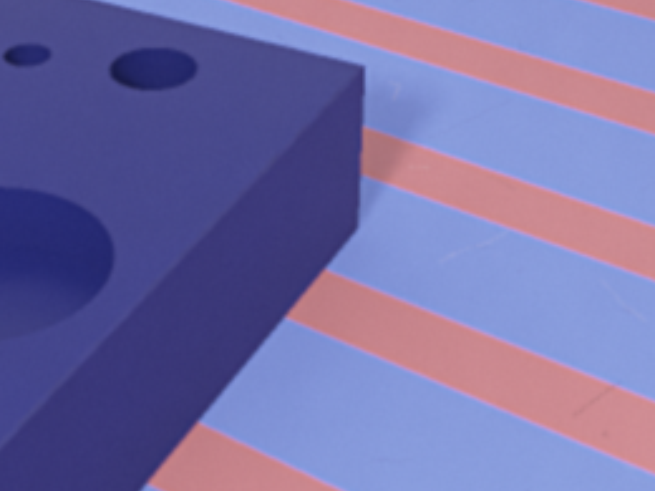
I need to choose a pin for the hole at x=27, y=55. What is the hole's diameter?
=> 1 cm
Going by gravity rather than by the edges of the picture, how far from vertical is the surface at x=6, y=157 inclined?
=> 90°
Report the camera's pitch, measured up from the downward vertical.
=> 55°
